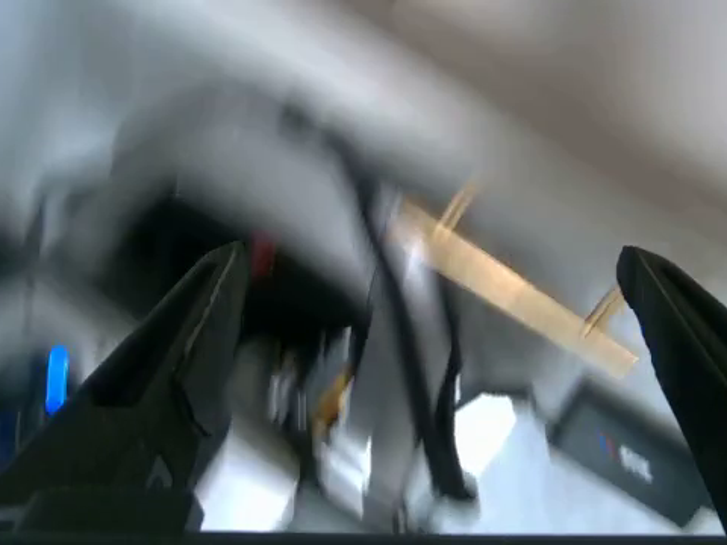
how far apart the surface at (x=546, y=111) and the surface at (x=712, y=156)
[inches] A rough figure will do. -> 4 inches
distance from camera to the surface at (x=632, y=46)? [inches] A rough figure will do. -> 12 inches
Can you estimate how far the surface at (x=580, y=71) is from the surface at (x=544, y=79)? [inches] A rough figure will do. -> 1 inch
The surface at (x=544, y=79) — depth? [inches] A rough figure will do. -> 13 inches
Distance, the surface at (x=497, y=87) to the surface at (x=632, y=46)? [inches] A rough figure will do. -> 3 inches
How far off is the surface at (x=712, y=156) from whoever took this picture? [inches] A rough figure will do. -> 12 inches
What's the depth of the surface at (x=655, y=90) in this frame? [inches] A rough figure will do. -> 12 inches
